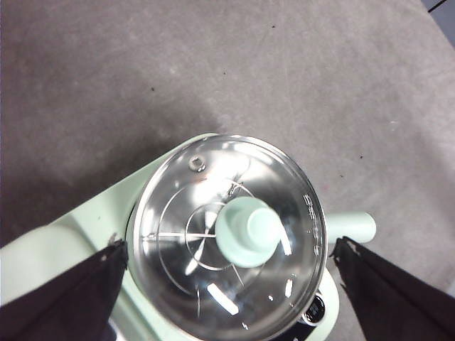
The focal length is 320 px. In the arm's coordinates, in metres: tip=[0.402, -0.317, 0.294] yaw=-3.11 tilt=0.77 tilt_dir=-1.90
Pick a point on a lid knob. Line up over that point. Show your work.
Lid knob: pixel (249, 227)
Going straight down, the gripper lands at: (176, 269)
Error right in the image ≈ 0.035 m
Error up in the image ≈ 0.023 m
Image right, in the arm's axes = (cos(yaw), sin(yaw)) = (cos(-3.11), sin(-3.11)) = (-1.000, -0.032)
Image up, in the arm's axes = (-sin(yaw), cos(yaw)) = (0.032, -1.000)
Move = error right × image right + error up × image up = 0.035 × (-1.000, -0.032) + 0.023 × (0.032, -1.000) = (-0.034, -0.024) m
Goal = tip + move = (0.402, -0.317) + (-0.034, -0.024) = (0.368, -0.341) m
Length of the move = √((-0.034)² + (-0.024)²) = 0.042 m
Lined up to begin with (within 0.02 m)? 0.042 ≥ 0.02, so no
